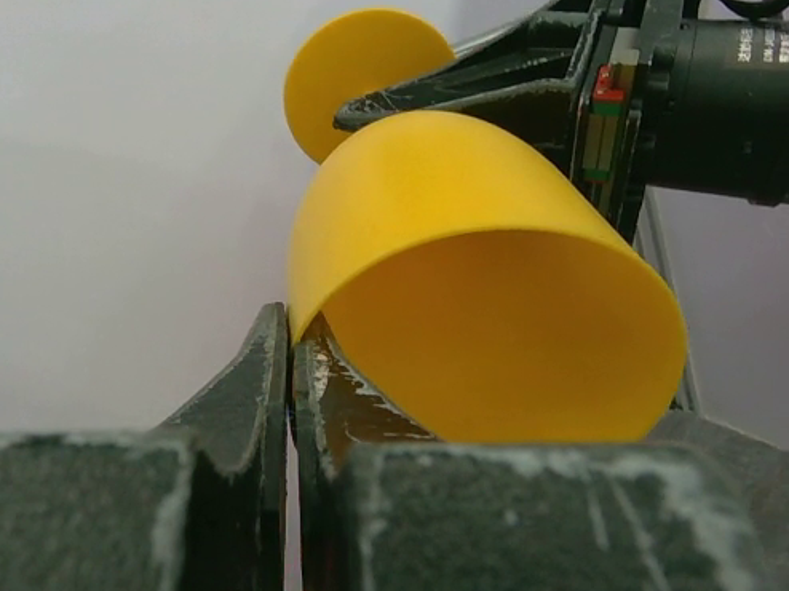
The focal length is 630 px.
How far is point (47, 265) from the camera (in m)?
0.609
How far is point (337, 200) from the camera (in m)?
0.145
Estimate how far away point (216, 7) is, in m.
0.634
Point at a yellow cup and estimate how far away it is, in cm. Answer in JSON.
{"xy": [465, 277], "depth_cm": 18.3}
